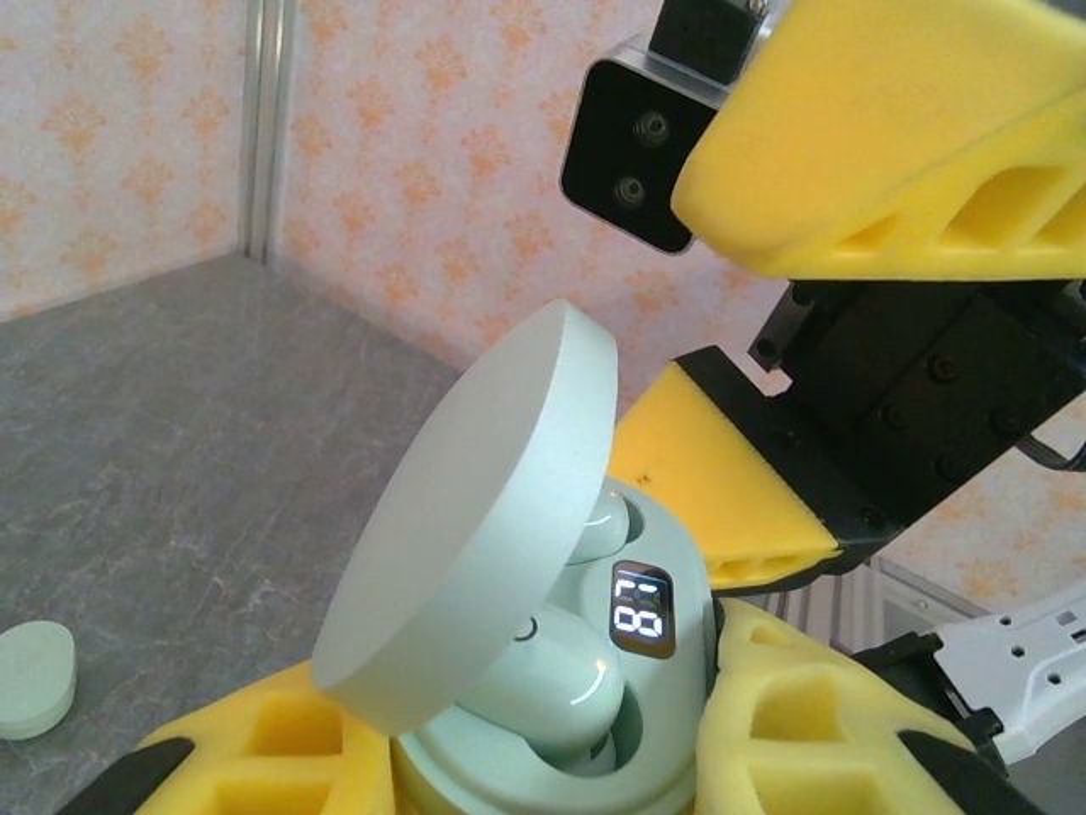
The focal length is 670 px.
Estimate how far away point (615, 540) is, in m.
0.092
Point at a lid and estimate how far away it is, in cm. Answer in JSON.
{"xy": [484, 508], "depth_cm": 5.5}
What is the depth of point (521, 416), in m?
0.062
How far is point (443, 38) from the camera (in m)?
0.647
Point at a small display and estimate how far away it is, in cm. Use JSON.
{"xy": [642, 612], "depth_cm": 8.4}
